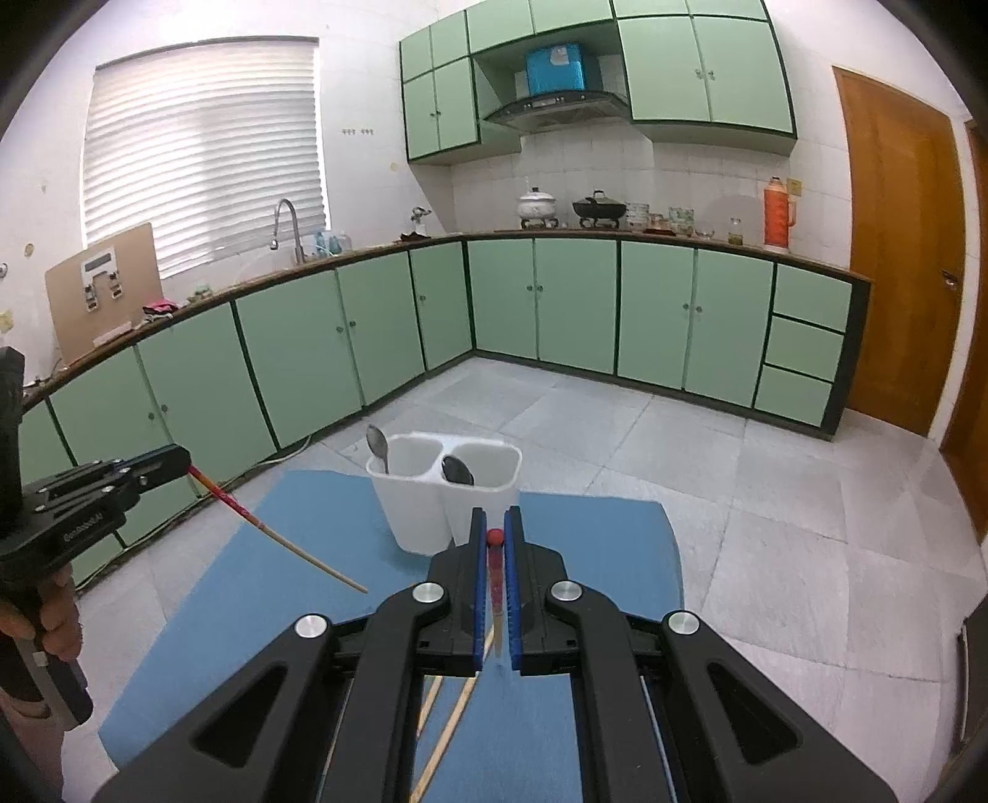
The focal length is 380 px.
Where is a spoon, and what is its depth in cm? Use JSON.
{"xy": [375, 438], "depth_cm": 39.2}
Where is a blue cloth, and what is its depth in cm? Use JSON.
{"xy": [615, 545], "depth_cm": 40.8}
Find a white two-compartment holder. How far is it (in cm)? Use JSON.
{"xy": [427, 511], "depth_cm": 37.7}
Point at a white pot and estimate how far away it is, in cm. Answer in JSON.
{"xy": [536, 204], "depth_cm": 190.9}
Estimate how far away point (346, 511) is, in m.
0.489
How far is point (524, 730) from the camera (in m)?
0.233
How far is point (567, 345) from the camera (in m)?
2.000
